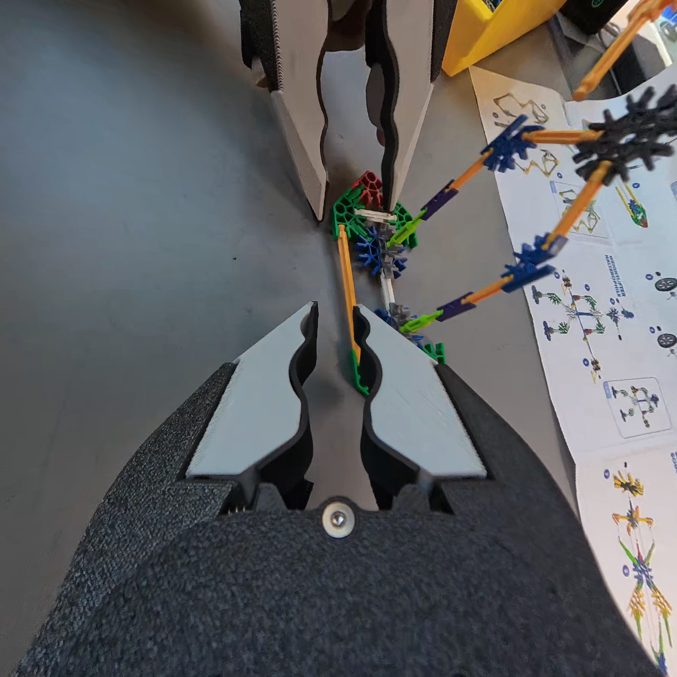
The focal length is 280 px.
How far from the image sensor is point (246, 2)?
11.5 cm

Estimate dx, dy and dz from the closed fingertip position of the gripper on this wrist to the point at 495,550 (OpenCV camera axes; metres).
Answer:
(0.027, 0.050, -0.105)

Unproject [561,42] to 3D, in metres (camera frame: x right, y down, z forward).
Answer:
(0.287, -0.381, 0.366)

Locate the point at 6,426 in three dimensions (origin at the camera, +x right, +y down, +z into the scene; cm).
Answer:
(-13.3, 3.5, 11.3)

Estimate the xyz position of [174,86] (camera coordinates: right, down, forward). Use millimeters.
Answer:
(-101, -154, 174)

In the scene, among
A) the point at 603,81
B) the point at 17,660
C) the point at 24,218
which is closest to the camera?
the point at 17,660

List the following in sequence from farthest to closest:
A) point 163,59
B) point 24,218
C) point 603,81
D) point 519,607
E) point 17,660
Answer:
point 603,81 → point 163,59 → point 24,218 → point 17,660 → point 519,607

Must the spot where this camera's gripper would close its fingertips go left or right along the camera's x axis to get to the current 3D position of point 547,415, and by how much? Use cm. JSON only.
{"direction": "right", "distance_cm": 15.4}

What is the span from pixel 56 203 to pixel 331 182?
0.15m

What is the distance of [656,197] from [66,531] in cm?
52.9

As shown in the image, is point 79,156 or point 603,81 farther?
point 603,81

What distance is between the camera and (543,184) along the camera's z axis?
0.906 ft

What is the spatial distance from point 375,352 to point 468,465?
0.05m

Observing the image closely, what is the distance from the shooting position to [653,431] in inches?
9.50

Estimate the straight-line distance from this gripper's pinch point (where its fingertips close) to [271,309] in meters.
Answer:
0.04

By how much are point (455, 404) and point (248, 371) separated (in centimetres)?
6.4

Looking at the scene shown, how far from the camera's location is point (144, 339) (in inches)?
5.39

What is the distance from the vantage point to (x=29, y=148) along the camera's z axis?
14.0cm

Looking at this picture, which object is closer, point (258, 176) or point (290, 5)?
point (290, 5)

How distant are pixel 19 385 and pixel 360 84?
0.29 meters

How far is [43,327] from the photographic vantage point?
0.12 m

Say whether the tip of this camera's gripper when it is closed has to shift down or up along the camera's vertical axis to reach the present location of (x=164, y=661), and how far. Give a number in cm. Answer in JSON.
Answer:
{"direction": "down", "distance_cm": 5.7}

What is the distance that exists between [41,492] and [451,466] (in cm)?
15.4

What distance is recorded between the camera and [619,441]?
0.734 ft

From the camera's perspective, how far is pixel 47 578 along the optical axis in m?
0.11

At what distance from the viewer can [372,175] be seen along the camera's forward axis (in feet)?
0.64

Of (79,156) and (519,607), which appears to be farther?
(79,156)
